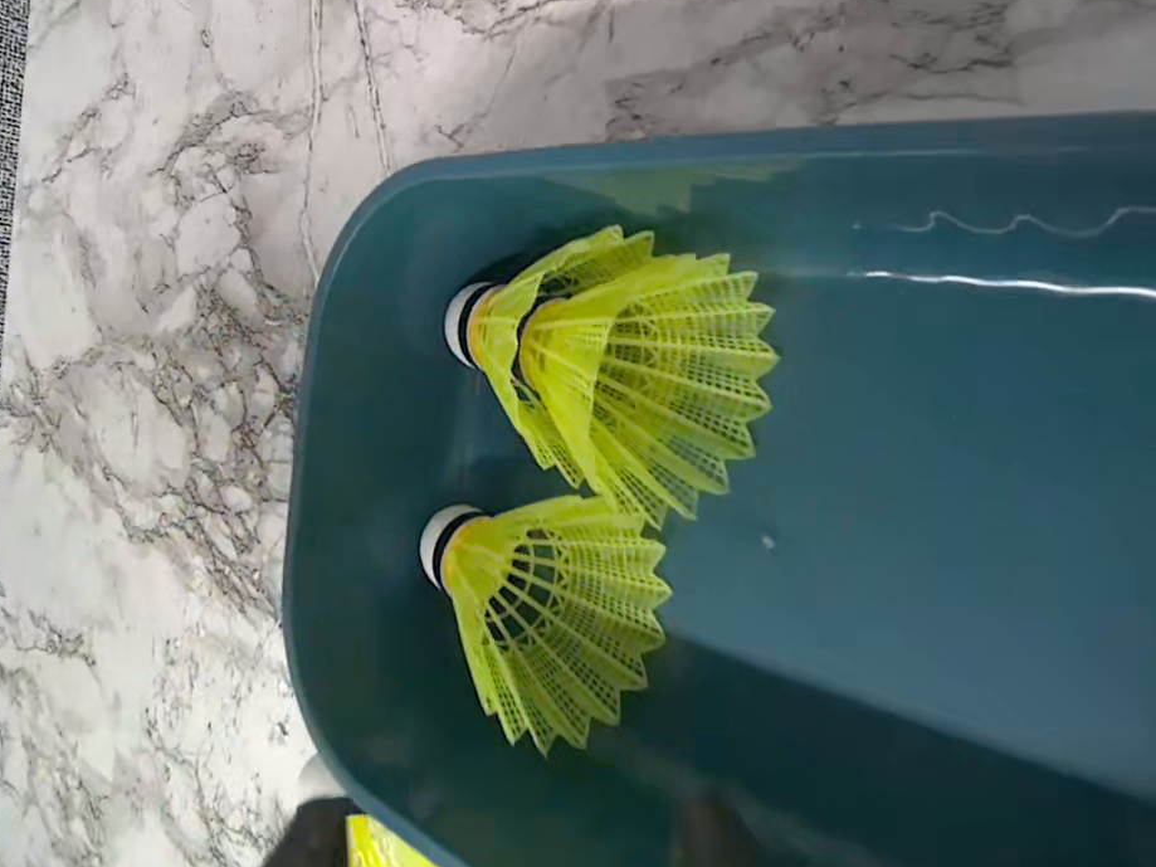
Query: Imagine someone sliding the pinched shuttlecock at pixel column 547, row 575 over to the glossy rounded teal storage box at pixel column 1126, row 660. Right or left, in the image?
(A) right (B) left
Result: A
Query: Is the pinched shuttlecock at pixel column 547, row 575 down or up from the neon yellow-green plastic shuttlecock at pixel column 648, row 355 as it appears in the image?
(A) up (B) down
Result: B
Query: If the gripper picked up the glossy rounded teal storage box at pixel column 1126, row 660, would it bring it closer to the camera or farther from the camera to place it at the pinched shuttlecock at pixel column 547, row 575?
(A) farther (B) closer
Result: A
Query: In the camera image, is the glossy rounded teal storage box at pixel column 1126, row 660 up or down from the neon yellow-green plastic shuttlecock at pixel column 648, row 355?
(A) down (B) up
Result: A
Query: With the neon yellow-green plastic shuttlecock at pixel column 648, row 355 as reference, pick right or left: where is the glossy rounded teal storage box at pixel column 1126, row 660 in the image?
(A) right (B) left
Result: A
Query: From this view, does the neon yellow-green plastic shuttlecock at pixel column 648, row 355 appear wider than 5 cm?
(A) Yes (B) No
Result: A
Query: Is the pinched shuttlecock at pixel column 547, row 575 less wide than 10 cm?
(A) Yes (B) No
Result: A
